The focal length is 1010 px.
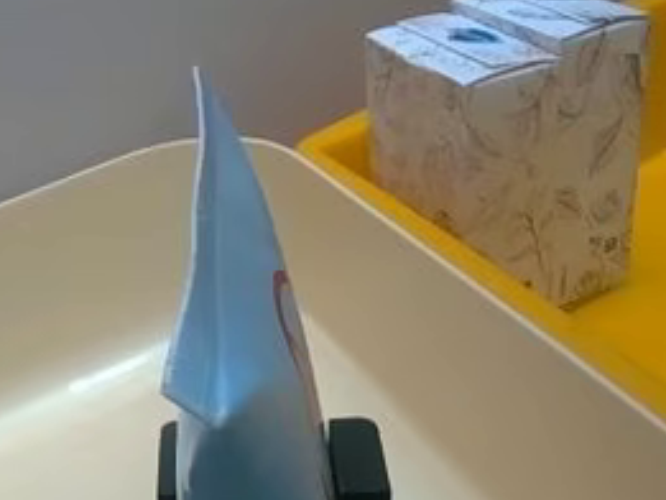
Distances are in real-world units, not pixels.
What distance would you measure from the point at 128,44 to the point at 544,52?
13.9 cm

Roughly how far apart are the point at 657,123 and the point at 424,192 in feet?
0.472

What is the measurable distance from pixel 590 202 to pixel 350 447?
0.199 meters

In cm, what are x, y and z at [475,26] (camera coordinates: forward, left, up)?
(33.9, -4.6, 7.3)

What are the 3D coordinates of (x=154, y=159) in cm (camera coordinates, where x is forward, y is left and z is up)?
(36.0, 6.5, 3.3)

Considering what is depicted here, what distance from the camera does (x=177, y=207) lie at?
368 millimetres

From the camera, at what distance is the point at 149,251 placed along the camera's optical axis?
37.1 cm

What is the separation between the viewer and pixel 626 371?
241 mm

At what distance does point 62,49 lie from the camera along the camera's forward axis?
13.24 inches

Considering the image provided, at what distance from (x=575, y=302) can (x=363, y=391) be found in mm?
82

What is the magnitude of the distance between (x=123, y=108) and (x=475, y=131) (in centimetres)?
12.9

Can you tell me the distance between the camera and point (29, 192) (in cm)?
34.8

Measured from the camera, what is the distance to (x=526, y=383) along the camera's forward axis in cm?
25.1

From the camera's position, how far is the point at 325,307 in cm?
36.1

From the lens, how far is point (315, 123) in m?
0.395

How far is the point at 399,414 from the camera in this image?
12.93 inches

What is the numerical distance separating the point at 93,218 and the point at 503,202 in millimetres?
145

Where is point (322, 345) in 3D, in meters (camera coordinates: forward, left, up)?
(0.368, 0.004, -0.035)
